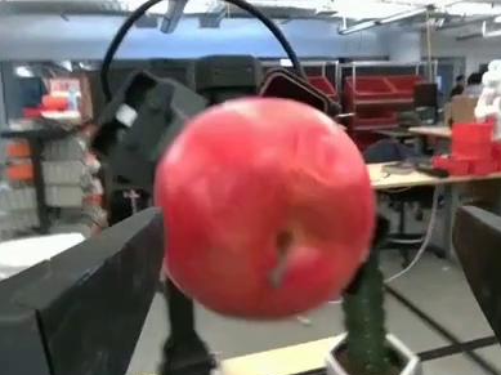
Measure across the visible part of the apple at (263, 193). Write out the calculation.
True size: about 7.5 cm
Edges: (248, 98), (284, 318)
Size in the image = sqrt((284 - 248)^2 + (318 - 98)^2) = 223 px
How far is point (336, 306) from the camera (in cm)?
273.4
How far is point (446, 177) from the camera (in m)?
2.880
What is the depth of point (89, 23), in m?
5.134
